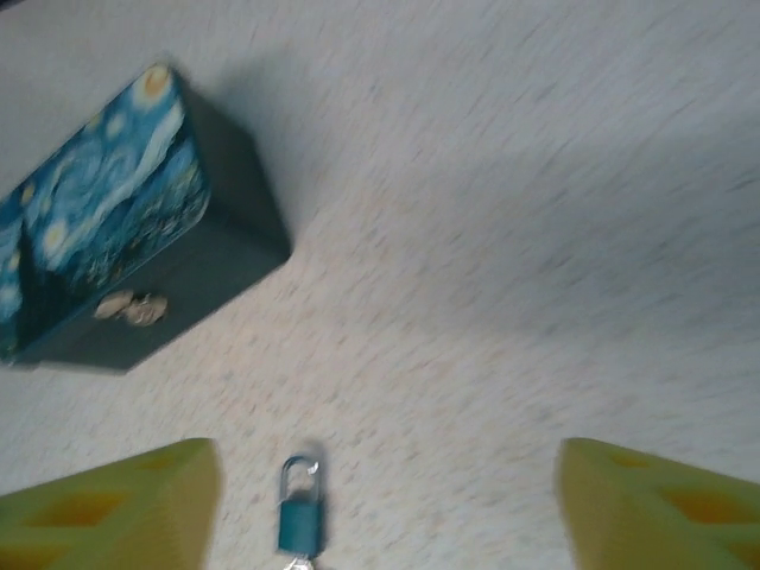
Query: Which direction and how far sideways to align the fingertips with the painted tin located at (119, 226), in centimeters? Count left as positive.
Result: 14.6
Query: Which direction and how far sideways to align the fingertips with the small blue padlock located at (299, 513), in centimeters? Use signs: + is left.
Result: 4.3
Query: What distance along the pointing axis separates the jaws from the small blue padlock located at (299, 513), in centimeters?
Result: 9.1
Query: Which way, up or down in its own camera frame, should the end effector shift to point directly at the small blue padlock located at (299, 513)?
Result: down
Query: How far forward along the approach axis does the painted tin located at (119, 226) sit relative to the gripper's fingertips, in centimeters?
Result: 17.4
